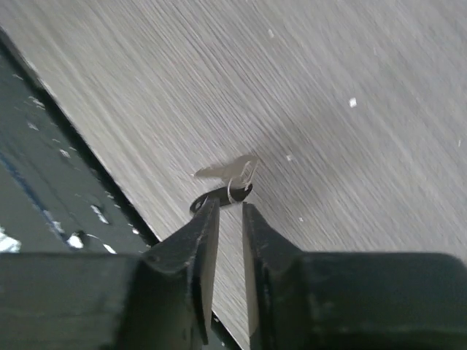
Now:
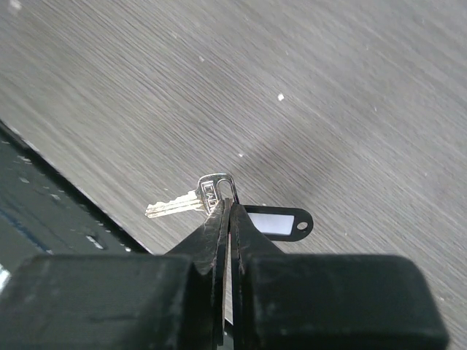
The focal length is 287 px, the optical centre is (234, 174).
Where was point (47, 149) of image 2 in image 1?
[65, 97]
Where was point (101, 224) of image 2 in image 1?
[111, 196]
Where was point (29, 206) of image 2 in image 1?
[33, 157]
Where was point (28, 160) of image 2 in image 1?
[42, 104]
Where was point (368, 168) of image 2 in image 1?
[429, 208]
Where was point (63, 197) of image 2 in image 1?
[73, 156]
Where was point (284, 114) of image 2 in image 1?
[351, 124]
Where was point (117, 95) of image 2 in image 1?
[160, 52]
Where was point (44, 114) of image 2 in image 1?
[70, 54]
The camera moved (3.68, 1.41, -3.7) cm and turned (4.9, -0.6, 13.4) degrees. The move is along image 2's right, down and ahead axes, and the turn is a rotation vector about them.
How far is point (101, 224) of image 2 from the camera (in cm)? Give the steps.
In image 1: (111, 196)
Lens distortion: small
Corrected for the turn = (111, 196) rotated by (-4.9, 0.6, -13.4) degrees = (124, 249)
Parallax in y = 249 - 224 = 25 px
Pixels from centre = 249 - 174 = 75 px
Depth = (focal length · move down - pixels from centre · move ahead) / parallax = (287 · 1.41 - 75 · (-3.7)) / 25 = (404.67 - (-277.5)) / 25 = 682.17 / 25 = 27.3 cm
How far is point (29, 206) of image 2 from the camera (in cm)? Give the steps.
In image 1: (33, 157)
Lens distortion: small
Corrected for the turn = (33, 157) rotated by (-4.9, 0.6, -13.4) degrees = (41, 228)
Parallax in y = 228 - 206 = 22 px
Pixels from centre = 228 - 174 = 54 px
Depth = (focal length · move down - pixels from centre · move ahead) / parallax = (287 · 1.41 - 54 · (-3.7)) / 22 = (404.67 - (-199.8)) / 22 = 604.47 / 22 = 27.5 cm
